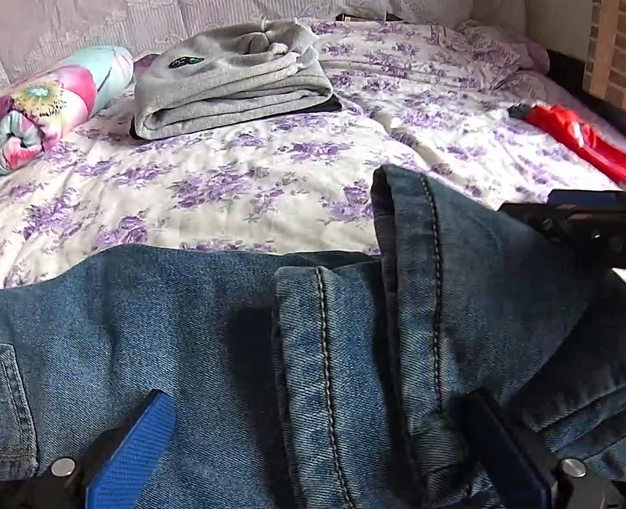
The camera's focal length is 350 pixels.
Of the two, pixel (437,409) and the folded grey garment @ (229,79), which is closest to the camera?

pixel (437,409)

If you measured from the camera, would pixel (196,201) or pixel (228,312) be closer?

pixel (228,312)

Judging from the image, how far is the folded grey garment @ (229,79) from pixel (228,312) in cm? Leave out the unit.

32.1

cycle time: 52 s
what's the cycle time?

52 s

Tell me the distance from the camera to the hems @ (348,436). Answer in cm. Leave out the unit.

8.7

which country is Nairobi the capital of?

Nairobi is the capital of Kenya.

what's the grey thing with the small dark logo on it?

a folded grey garment

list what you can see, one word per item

denim, bedsheet, garment, roll, gripper

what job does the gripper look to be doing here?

folding denim clothing

